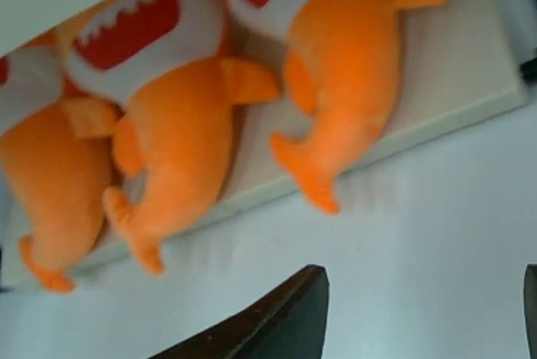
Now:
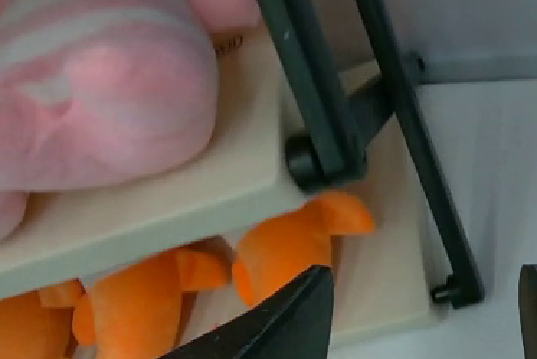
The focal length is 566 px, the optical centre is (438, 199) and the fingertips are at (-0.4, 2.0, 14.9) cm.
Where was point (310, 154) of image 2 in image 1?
out of view
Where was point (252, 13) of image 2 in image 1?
out of view
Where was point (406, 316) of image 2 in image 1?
[491, 96]
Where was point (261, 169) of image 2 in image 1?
out of view
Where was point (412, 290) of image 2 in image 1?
[496, 68]
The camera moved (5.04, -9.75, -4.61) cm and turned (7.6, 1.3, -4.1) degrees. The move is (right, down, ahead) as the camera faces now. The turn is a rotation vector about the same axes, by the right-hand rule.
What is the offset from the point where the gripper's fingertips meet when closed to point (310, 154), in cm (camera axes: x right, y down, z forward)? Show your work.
In image 1: out of view, so can't triangulate
Depth ≈ 22.3 cm
Right of the camera = (x − centre x) × depth ÷ focal length = (310 − 438) × 22.3 ÷ 566 = -5.0 cm
Down from the camera = (y − centre y) × depth ÷ focal length = (154 − 199) × 22.3 ÷ 566 = -1.8 cm
Offset = (right, down, depth) − fingertips = (-5.0, -1.8, 22.3) − (-0.4, 2.0, 14.9) = (-4.6, -3.8, 7.4) cm
Would the fingertips close on that exact spot? no
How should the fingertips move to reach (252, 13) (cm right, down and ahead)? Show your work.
In image 1: out of view, so can't triangulate
Depth ≈ 22.4 cm
Right of the camera = (x − centre x) × depth ÷ focal length = (252 − 438) × 22.4 ÷ 566 = -7.4 cm
Down from the camera = (y − centre y) × depth ÷ focal length = (13 − 199) × 22.4 ÷ 566 = -7.4 cm
Offset = (right, down, depth) − fingertips = (-7.4, -7.4, 22.4) − (-0.4, 2.0, 14.9) = (-7.0, -9.4, 7.5) cm
Would the fingertips close on that exact spot? no
